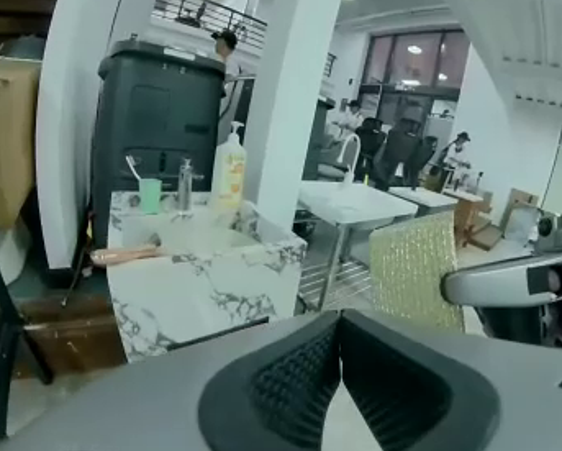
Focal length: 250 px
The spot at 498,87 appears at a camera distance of 2.9 meters.
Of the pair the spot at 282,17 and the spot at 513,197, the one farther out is the spot at 513,197.
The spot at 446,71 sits 4.4 meters from the camera.
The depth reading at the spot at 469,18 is 1.6 meters.
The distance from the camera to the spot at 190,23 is 4.7 meters.
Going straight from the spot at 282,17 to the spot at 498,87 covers 4.6 meters.
